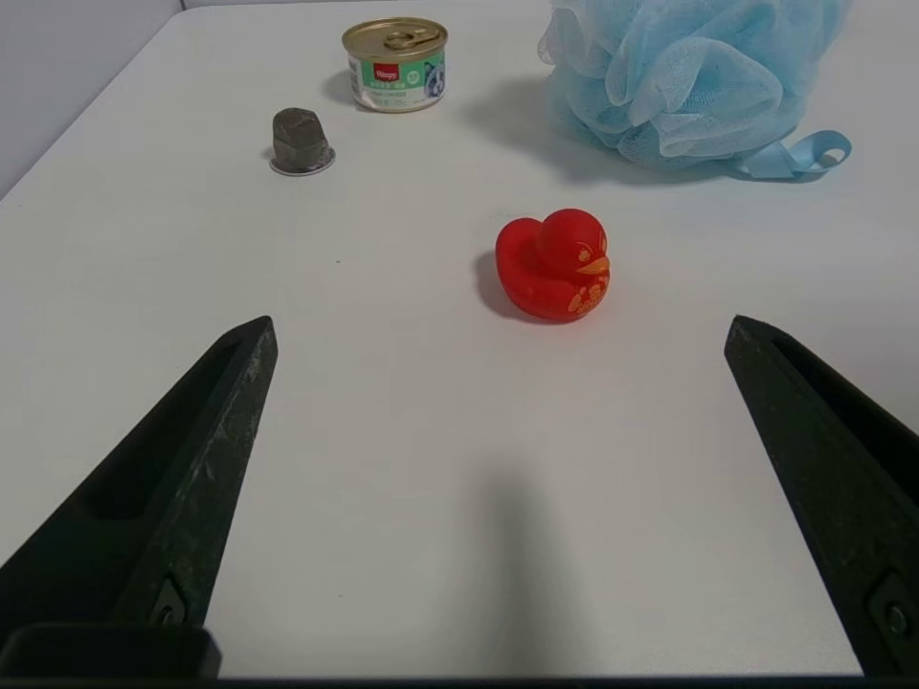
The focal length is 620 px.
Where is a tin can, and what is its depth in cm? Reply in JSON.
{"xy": [397, 46], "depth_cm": 37.8}
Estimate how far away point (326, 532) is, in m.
0.19
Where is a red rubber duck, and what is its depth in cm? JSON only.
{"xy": [550, 255], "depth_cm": 23.4}
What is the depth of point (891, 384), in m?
0.23
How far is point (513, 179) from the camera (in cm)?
33.1
